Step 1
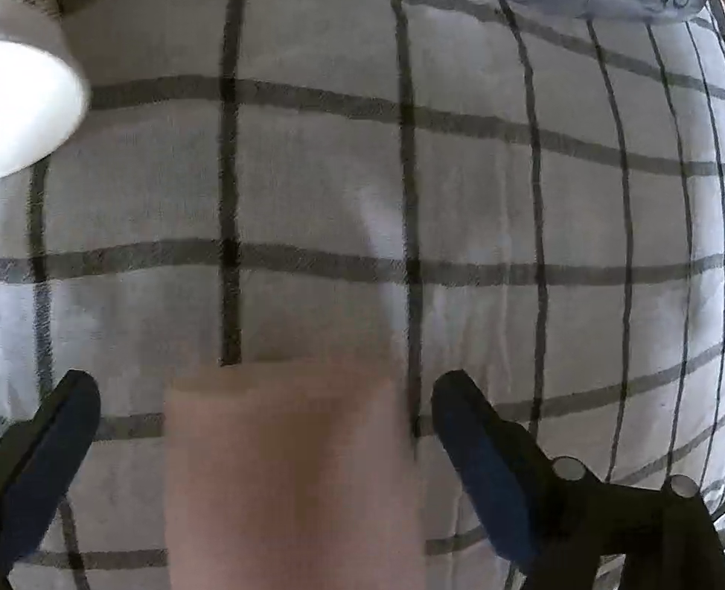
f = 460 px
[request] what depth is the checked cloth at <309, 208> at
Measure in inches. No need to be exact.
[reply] 5
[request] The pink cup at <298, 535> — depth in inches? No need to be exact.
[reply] 4
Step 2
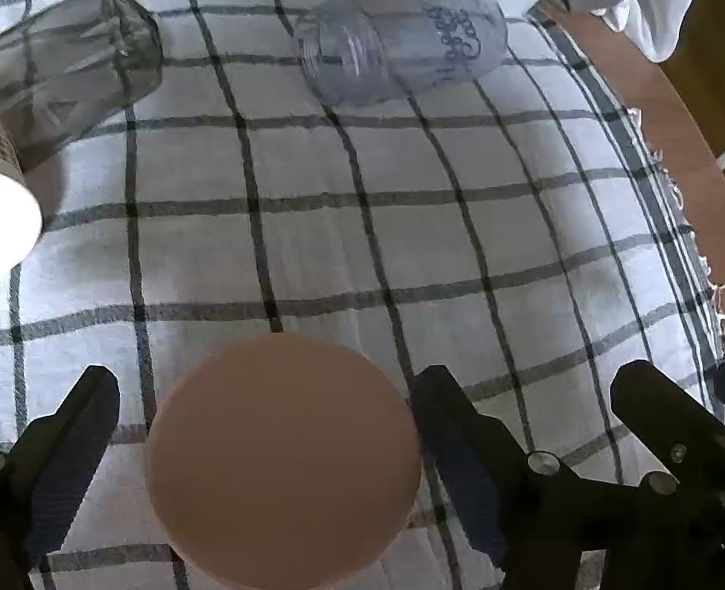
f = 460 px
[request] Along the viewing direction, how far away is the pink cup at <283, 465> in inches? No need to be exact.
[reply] 3
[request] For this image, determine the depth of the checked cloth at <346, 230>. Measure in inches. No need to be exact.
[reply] 9
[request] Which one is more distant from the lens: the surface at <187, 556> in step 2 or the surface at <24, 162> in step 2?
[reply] surface at <24, 162> in step 2
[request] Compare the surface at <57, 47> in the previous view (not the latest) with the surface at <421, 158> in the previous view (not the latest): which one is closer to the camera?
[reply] surface at <57, 47> in the previous view (not the latest)
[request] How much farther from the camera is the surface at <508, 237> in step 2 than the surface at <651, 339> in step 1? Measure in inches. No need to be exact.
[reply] 2
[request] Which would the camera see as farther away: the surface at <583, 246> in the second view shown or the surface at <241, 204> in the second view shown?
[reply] surface at <583, 246> in the second view shown
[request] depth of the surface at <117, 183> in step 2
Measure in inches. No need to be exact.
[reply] 8
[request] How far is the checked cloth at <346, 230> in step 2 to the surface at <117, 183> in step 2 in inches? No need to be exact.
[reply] 5
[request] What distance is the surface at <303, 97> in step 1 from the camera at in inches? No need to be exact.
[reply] 5
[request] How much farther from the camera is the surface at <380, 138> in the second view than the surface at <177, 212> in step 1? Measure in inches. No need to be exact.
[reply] 5
